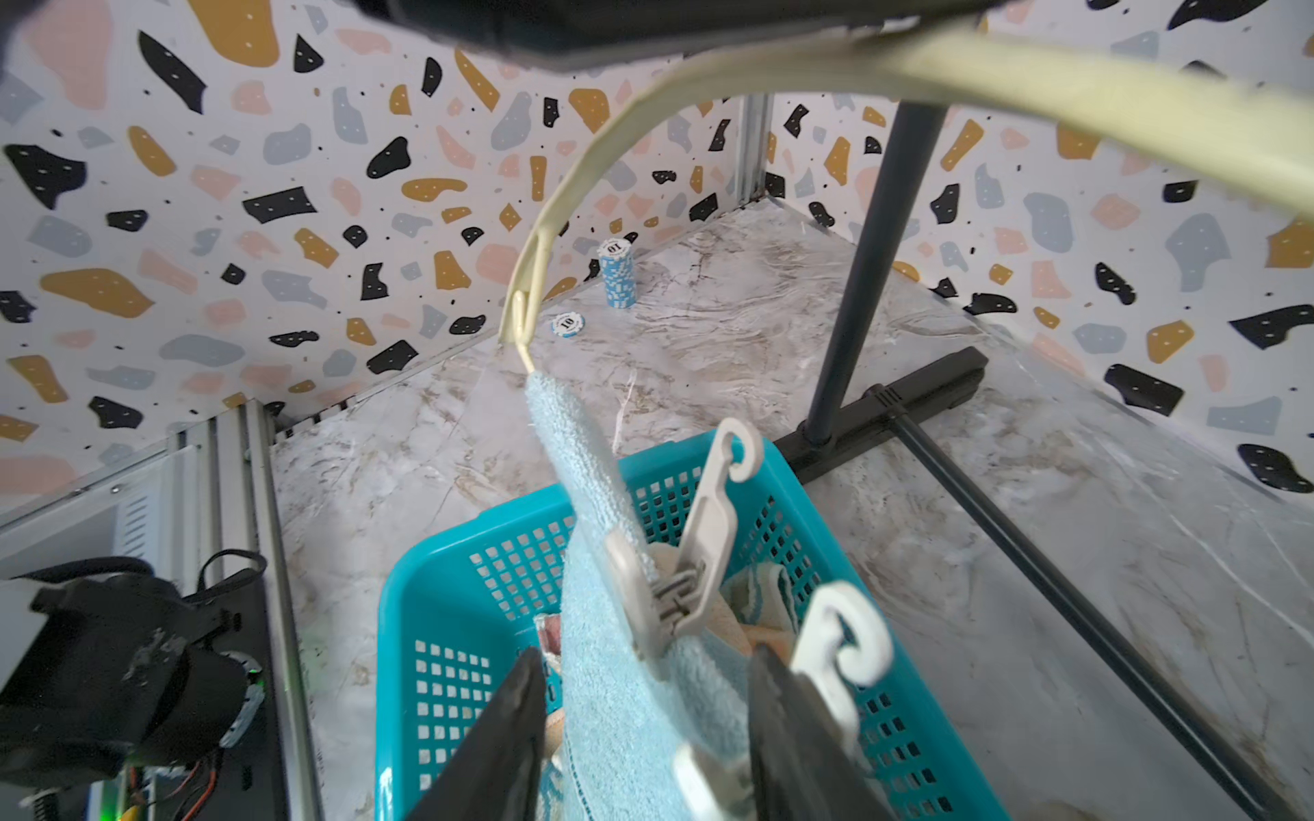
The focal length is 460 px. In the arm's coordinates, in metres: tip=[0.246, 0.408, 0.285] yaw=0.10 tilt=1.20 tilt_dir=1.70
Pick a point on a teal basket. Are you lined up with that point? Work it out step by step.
Teal basket: pixel (472, 583)
Going straight down, the gripper lands at: (680, 792)
Offset right in the picture ≈ -0.134 m
Offset up in the picture ≈ 0.098 m
Picture right, in the arm's axes = (cos(yaw), sin(yaw)) = (cos(0.10), sin(0.10)) = (0.995, 0.100)
Picture up, in the arm's axes = (-sin(yaw), cos(yaw)) = (-0.100, 0.995)
Move = offset right × picture right + offset up × picture up = -0.134 × (0.995, 0.100) + 0.098 × (-0.100, 0.995) = (-0.143, 0.084) m
Target = tip + move = (0.246, 0.408) + (-0.143, 0.084) = (0.103, 0.492) m
Distance to move = √((-0.143)² + 0.084²) = 0.166 m
Lined up (within 0.02 m)? 0.166 ≥ 0.02, so no
